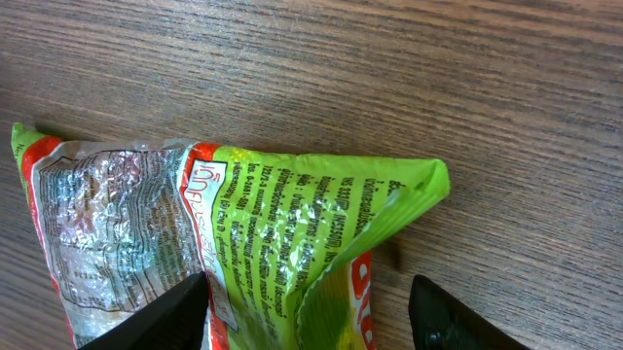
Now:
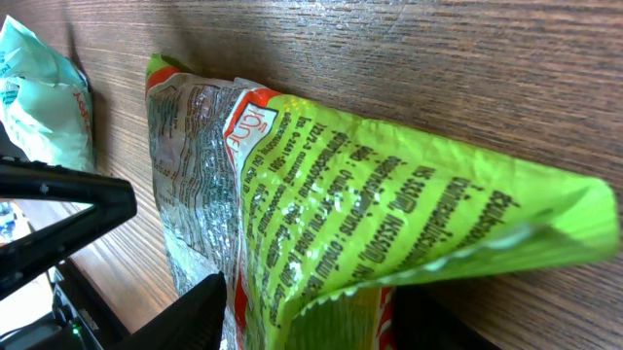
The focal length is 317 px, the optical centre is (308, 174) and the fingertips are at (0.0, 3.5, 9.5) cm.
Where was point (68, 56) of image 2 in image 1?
out of view
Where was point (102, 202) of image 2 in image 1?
out of view
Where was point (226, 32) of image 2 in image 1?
[112, 88]
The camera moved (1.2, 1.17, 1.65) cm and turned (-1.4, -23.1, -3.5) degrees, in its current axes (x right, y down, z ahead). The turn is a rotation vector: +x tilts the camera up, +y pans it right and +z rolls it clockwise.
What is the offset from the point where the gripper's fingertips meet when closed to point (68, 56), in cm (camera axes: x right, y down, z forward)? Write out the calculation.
Same point in image 1: out of view, so can't triangulate
Depth ≈ 22.2 cm
Right of the camera ≈ -17.0 cm
Down from the camera ≈ -8.3 cm
Offset = (right, down, depth) - fingertips = (-17.0, -8.3, 22.2) - (0.0, 3.5, 9.5) = (-17.0, -11.8, 12.7) cm
Is that point where the fingertips would close? no
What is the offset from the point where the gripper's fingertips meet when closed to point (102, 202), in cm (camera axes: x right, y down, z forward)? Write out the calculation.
Same point in image 1: out of view, so can't triangulate
Depth ≈ 13.4 cm
Right of the camera = (x - centre x) × depth / focal length = (102 - 308) × 13.4 / 317 = -8.7 cm
Down from the camera = (y - centre y) × depth / focal length = (202 - 174) × 13.4 / 317 = 1.2 cm
Offset = (right, down, depth) - fingertips = (-8.7, 1.2, 13.4) - (0.0, 3.5, 9.5) = (-8.7, -2.3, 3.9) cm
Is that point where the fingertips would close? no
